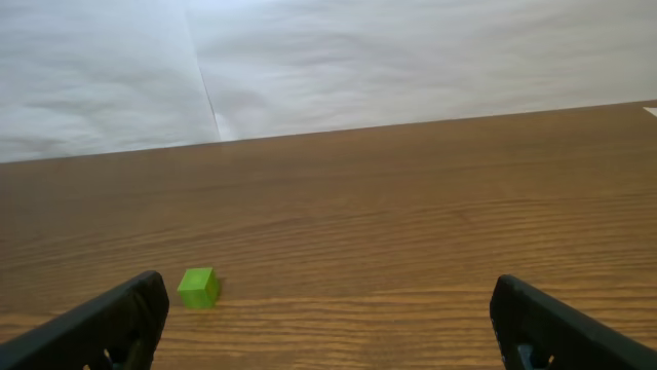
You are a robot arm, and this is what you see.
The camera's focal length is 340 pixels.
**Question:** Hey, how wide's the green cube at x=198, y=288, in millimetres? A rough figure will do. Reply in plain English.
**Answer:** The green cube at x=198, y=288 measures 37 mm across.

